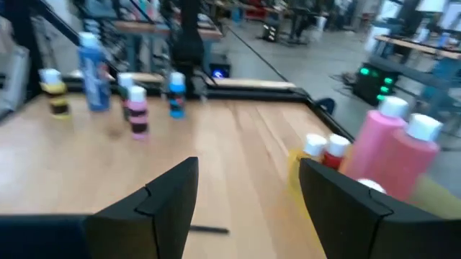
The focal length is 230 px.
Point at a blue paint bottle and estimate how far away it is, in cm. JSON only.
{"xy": [94, 65], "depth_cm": 48.8}
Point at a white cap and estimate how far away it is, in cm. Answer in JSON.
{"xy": [425, 126], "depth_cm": 26.6}
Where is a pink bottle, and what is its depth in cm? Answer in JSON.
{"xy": [410, 150], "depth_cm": 27.1}
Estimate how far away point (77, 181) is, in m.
0.346
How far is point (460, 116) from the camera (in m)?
2.898
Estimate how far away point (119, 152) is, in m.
0.416
